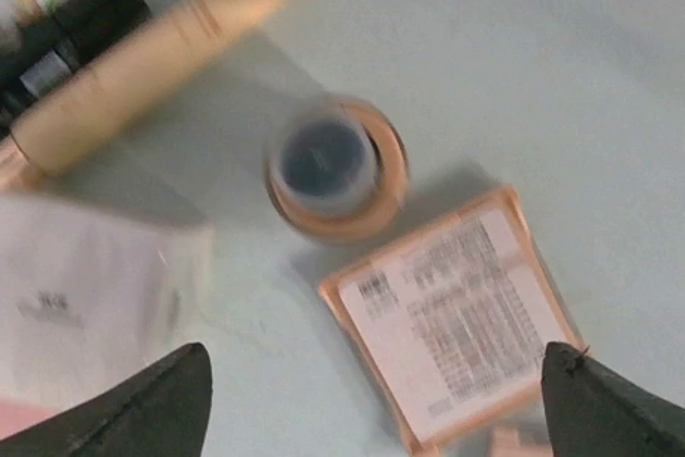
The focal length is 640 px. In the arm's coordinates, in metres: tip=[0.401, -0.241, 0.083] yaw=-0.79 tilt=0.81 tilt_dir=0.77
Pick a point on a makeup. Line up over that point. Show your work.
Makeup: at (139, 72)
Where the gripper would land: (376, 323)
Offset right in the image ≈ -0.071 m
Offset up in the image ≈ 0.077 m
Image right, in the arm's axes = (cos(yaw), sin(yaw)) = (cos(-0.79), sin(-0.79)) = (0.704, -0.710)
Image up, in the arm's axes = (-sin(yaw), cos(yaw)) = (0.710, 0.704)
Move = offset right × image right + offset up × image up = -0.071 × (0.704, -0.710) + 0.077 × (0.710, 0.704) = (0.005, 0.105) m
Goal = tip + move = (0.401, -0.241) + (0.005, 0.105) = (0.406, -0.136) m
Distance to move = √(0.005² + 0.105²) = 0.105 m
Already lined up (within 0.02 m)? 0.105 ≥ 0.02, so no
